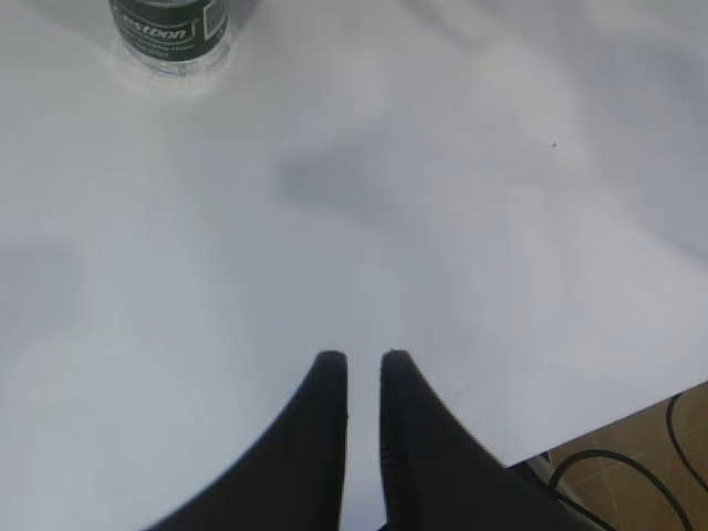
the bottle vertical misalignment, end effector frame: up 7.2 centimeters
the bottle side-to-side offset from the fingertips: left 8.9 centimeters
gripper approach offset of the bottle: 18.8 centimeters
